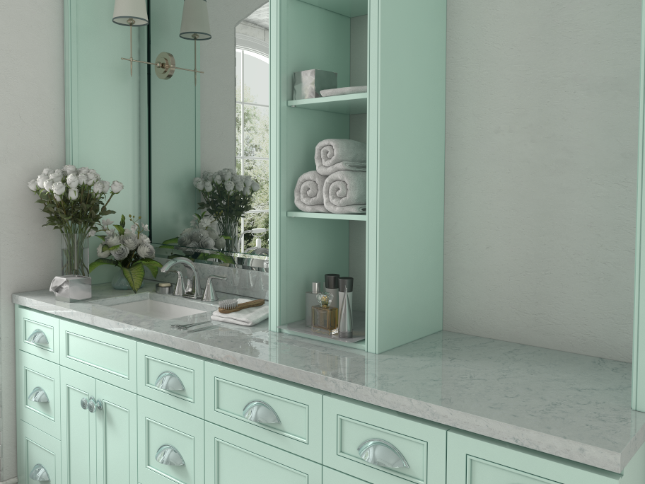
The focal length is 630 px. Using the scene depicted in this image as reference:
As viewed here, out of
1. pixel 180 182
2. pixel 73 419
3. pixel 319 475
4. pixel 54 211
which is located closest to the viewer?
pixel 319 475

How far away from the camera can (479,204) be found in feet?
7.51

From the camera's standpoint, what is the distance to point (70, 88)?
3209 mm

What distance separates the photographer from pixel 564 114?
6.81ft

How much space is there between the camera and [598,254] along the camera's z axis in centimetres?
205

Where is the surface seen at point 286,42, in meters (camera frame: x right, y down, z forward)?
(-0.14, -0.74, 2.29)

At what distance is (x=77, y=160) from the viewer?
3267 mm

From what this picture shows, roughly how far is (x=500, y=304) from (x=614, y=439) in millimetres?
873

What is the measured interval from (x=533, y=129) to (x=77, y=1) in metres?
2.43

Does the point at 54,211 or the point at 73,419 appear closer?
the point at 73,419

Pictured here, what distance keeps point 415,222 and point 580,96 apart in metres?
0.68

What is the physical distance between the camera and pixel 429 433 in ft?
5.43

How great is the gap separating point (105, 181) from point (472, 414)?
2323 millimetres

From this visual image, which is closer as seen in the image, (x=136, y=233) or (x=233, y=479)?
(x=233, y=479)

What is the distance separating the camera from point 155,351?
7.86ft

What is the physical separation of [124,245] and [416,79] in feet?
5.90

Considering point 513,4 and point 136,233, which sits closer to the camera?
point 513,4

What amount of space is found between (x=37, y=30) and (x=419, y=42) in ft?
6.74

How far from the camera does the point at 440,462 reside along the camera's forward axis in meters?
1.64

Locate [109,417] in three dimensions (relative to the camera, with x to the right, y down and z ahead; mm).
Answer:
(-883, 726, 2636)

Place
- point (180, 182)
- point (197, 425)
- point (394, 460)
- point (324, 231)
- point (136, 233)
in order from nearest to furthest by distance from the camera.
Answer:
point (394, 460)
point (197, 425)
point (324, 231)
point (180, 182)
point (136, 233)

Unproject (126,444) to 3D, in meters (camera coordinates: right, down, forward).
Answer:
(-0.79, 0.81, 2.57)

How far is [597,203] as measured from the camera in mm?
2034
